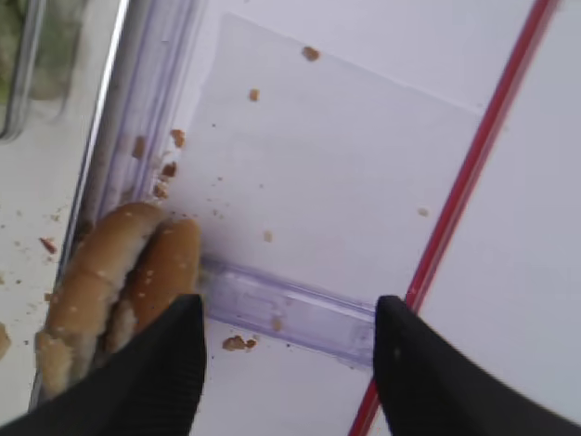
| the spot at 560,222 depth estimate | 24.5 centimeters |
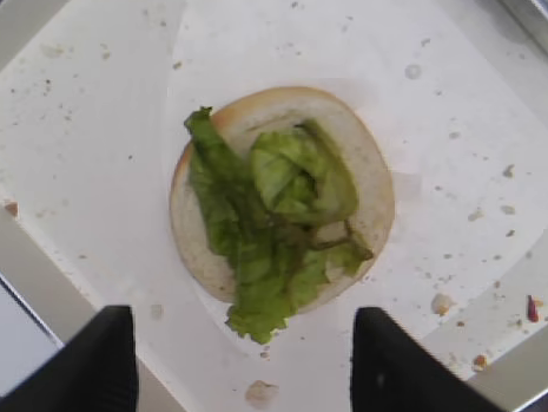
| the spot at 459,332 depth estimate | 25.1 centimeters |
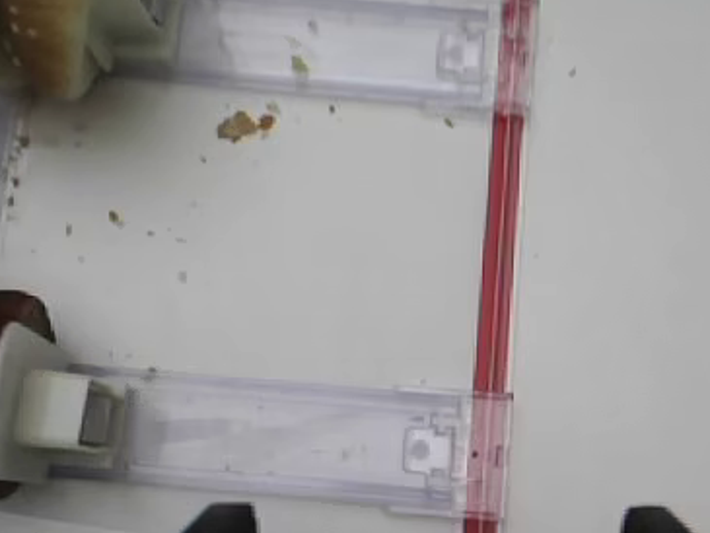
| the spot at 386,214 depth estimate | 30.9 centimeters |
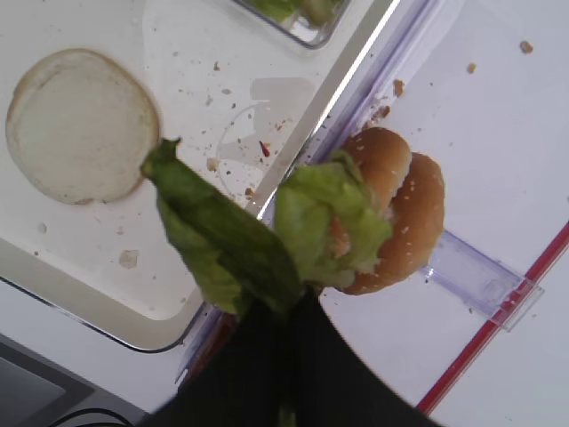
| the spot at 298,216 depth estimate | 11.0 centimeters |
